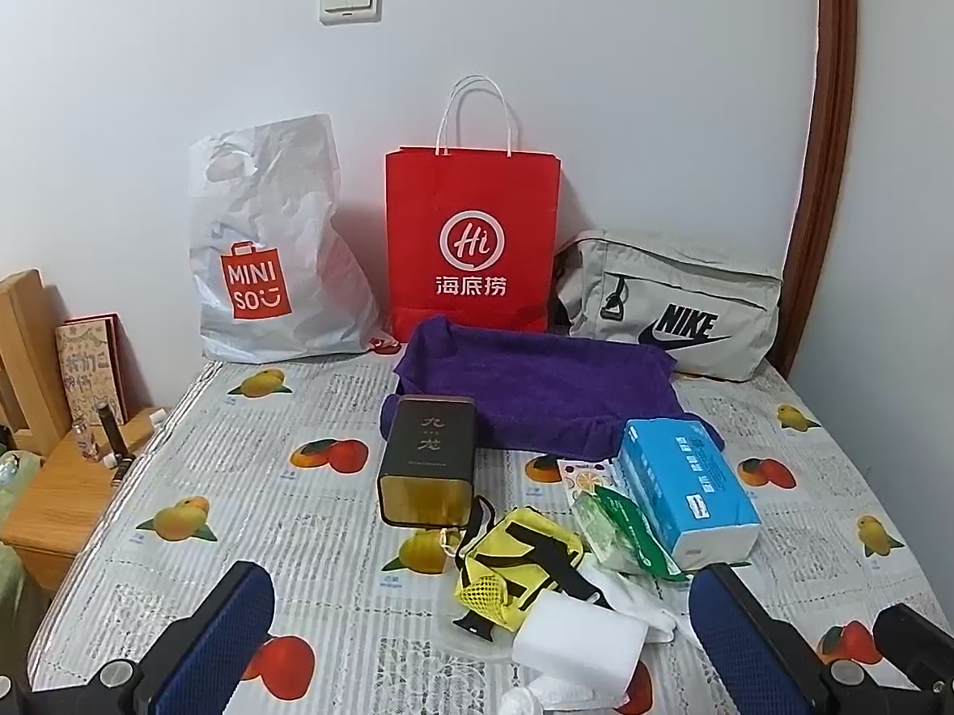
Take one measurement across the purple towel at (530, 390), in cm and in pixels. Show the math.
True size ≈ 34.1 cm
Opposite edges: (397, 375), (682, 408)
Size in pixels = √((682 − 397)² + (408 − 375)²) = 287 px
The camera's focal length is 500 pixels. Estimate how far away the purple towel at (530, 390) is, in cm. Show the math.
Depth = focal length × true size / size in pixels = 500 × 34.1 / 287 = 59.4 cm
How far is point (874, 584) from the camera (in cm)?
37.7
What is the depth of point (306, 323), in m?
0.603
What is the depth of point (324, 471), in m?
0.487
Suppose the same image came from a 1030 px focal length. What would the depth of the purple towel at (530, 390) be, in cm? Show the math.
Depth = focal length × true size / size in pixels = 1030 × 34.1 / 287 = 122.4 cm
